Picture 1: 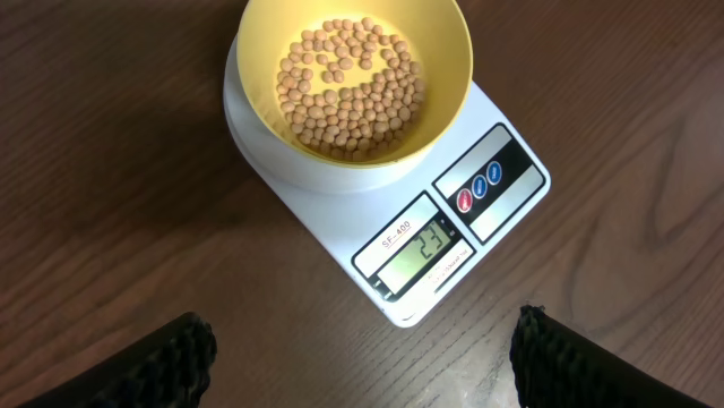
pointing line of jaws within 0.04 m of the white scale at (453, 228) No.
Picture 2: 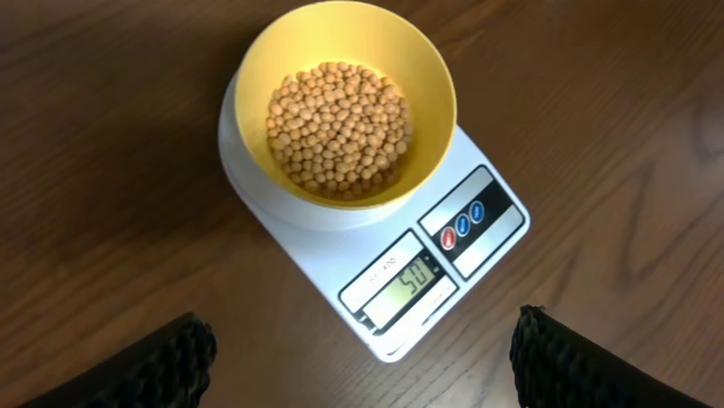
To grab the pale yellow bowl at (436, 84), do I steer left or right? Right.
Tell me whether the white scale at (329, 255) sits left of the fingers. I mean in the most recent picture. Yes.
